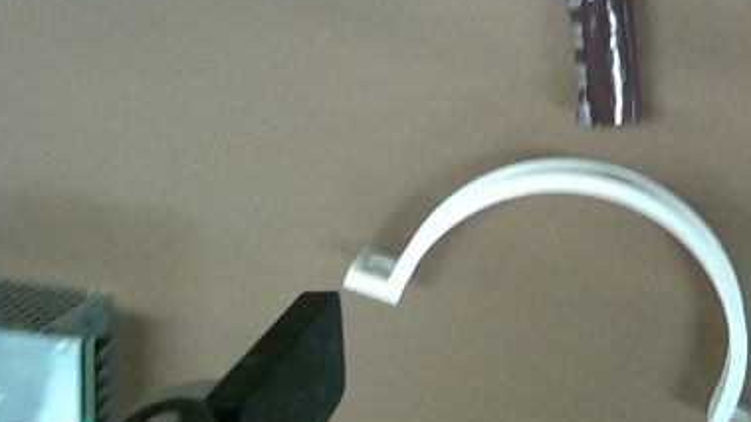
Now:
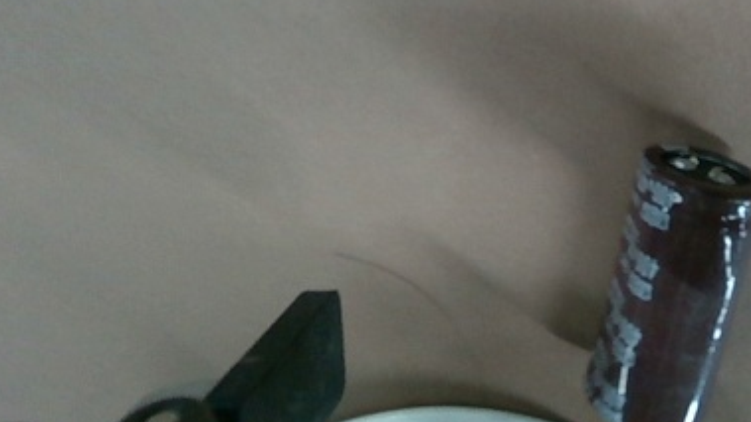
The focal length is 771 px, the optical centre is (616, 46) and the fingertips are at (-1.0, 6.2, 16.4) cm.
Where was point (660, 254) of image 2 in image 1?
[580, 21]
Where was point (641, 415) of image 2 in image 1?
[598, 113]
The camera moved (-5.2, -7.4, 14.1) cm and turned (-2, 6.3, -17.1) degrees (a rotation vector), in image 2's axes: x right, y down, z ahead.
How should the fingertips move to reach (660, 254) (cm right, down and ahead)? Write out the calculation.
Match in image 1: (580, 21)
Lens distortion: small
Corrected for the turn = (580, 21) rotated by (2, -6.3, 17.1) degrees = (508, -28)
Parallax in y = -28 - 254 = -282 px
Pixels from centre = -28 - 46 = -74 px
Depth = (focal length × move down - pixels from centre × move ahead) / parallax = (771 × (-7.4) - (-74) × 14.1) / (-282) = (-5705.4 - (-1043.4)) / (-282) = -4662 / (-282) = 16.5 cm
Right of the camera = (x - centre x) × depth / focal length = (660 - 616) × 16.5 / 771 = 0.9 cm
Down from the camera = (y - centre y) × depth / focal length = (254 - 46) × 16.5 / 771 = 4.5 cm
From the fingertips = (right, down, depth) - fingertips = (0.9, 4.5, 16.5) - (-1.0, 6.2, 16.4) = (1.9, -1.7, 0.1) cm
Would the fingertips close on that exact spot? maybe
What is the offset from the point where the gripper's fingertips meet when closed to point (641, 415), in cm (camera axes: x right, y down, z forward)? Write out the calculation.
Match in image 1: (598, 113)
Lens distortion: small
Corrected for the turn = (598, 113) rotated by (2, -6.3, 17.1) degrees = (499, 66)
Parallax in y = 66 - 415 = -349 px
Pixels from centre = 66 - 46 = 20 px
Depth = (focal length × move down - pixels from centre × move ahead) / parallax = (771 × (-7.4) - 20 × 14.1) / (-349) = (-5705.4 - 282) / (-349) = -5987.4 / (-349) = 17.2 cm
Right of the camera = (x - centre x) × depth / focal length = (641 - 616) × 17.2 / 771 = 0.6 cm
Down from the camera = (y - centre y) × depth / focal length = (415 - 46) × 17.2 / 771 = 8.2 cm
From the fingertips = (right, down, depth) - fingertips = (0.6, 8.2, 17.2) - (-1.0, 6.2, 16.4) = (1.6, 2.0, 0.8) cm
Would the fingertips close on that exact spot? no
